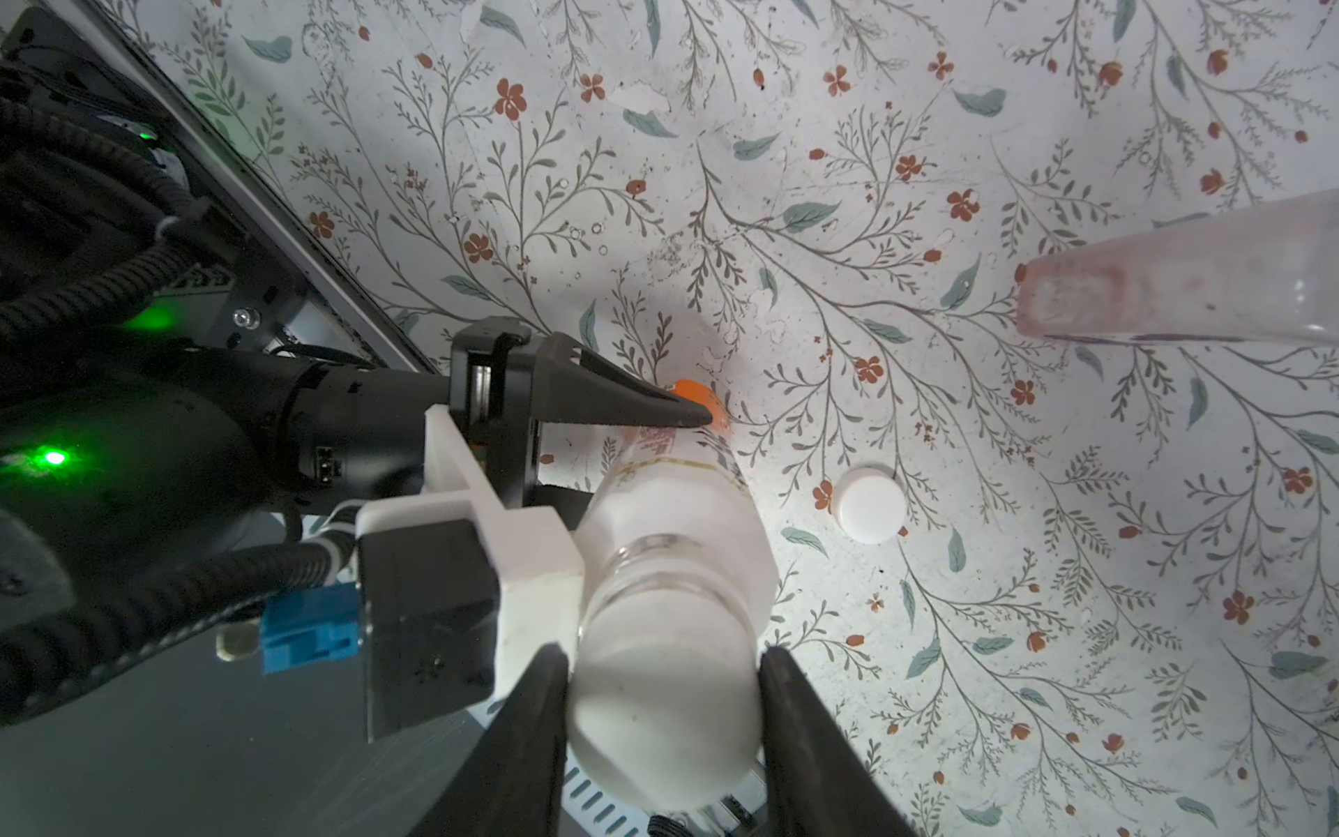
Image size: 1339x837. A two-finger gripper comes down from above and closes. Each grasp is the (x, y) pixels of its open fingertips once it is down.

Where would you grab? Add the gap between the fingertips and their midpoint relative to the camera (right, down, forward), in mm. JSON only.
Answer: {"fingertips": [[831, 544], [901, 461]], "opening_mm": 61, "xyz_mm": [119, 51, 276]}

